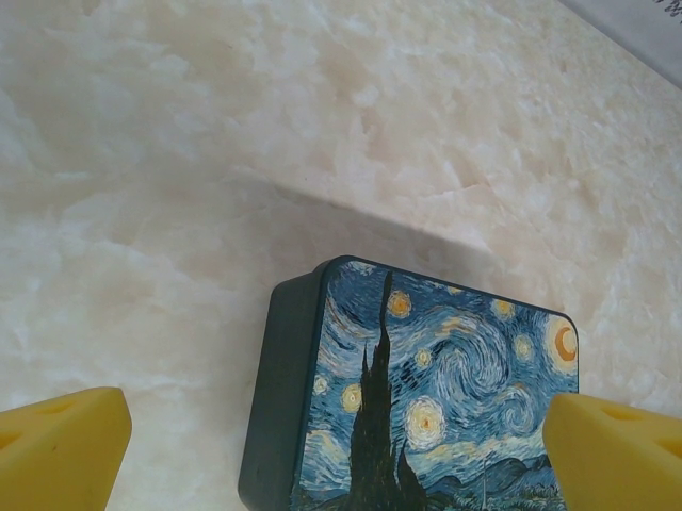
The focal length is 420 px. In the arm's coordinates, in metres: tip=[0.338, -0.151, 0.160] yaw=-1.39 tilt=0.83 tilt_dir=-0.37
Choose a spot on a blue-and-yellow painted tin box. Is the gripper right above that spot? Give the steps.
Blue-and-yellow painted tin box: pixel (426, 416)
Spot straight below the gripper: (197, 378)
Offset right in the image ≈ 0.087 m
Offset up in the image ≈ -0.015 m
Image right, in the arm's axes = (cos(yaw), sin(yaw)) = (cos(-1.39), sin(-1.39)) = (0.180, -0.984)
Image up, in the arm's axes = (-sin(yaw), cos(yaw)) = (0.984, 0.180)
Move = offset right × image right + offset up × image up = 0.087 × (0.180, -0.984) + (-0.015) × (0.984, 0.180) = (0.001, -0.088) m
Goal = tip + move = (0.338, -0.151) + (0.001, -0.088) = (0.339, -0.239) m
Distance to move = √(0.001² + (-0.088)²) = 0.088 m
Lined up (within 0.02 m)? 0.088 ≥ 0.02, so no
